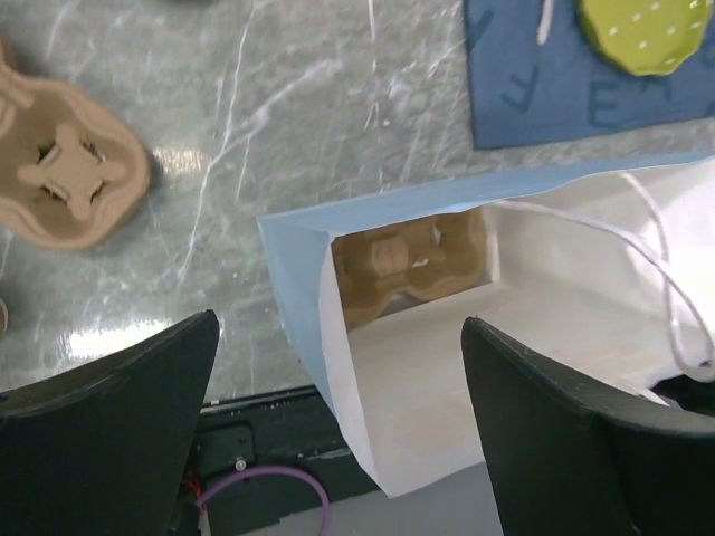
- From the jaws, how far left or right is the brown cup carrier near [430, 257]? Don't use digits.
- right: eight centimetres
- Which way to the bag near [562, 287] from the tool tip, left or right?
- right
- How much farther forward along the tool axis is the bag near [562, 287] than the fingertips? Don't use digits.
- thirteen centimetres
